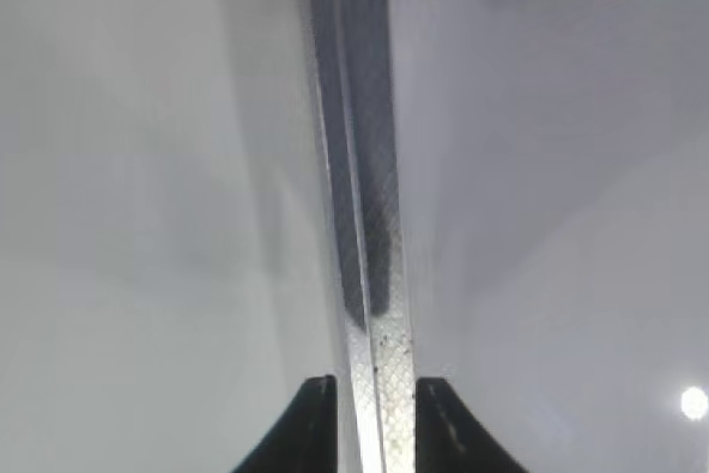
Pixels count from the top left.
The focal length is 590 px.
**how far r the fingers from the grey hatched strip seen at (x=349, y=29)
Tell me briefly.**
About 83 mm.

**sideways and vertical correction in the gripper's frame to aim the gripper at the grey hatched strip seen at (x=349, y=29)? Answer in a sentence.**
The gripper should go 6 mm to the left and 75 mm up.

